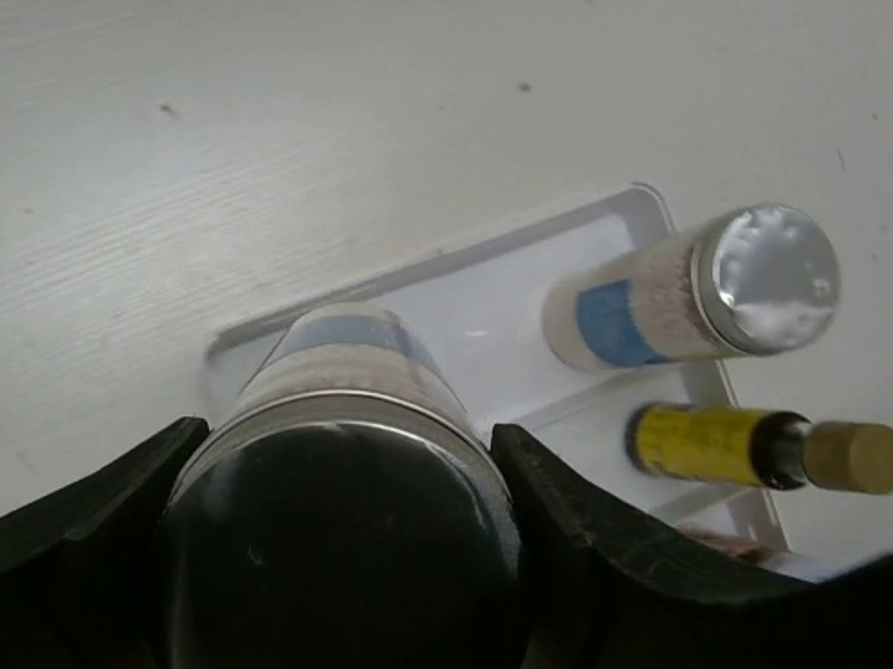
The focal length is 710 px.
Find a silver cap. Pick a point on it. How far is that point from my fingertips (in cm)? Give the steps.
Where the fingertips would meet: pixel (348, 438), depth ≈ 14.9 cm
Silver cap: pixel (767, 274), depth ≈ 26.7 cm
Forward = object depth - fingertip depth = 26.7 - 14.9 = 11.8 cm
Right of the fingertips ≈ 15.5 cm
Down from the fingertips ≈ -4.8 cm
Distance = √(forward² + right² + down²) = √(11.8² + 15.5² + (-4.8)²) = 20.1 cm
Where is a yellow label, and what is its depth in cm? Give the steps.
Pixel: (682, 442)
Opposite edges: (697, 477), (703, 409)
Apparent span = √((703 - 697)² + (477 - 409)²) = 68 px
Actual span ≈ 3.5 cm
Depth = focal length × actual span / apparent span = 710 × 3.5 / 68 = 36.5 cm
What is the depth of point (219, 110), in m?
0.38
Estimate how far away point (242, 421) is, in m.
0.10
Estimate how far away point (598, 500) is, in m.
0.10
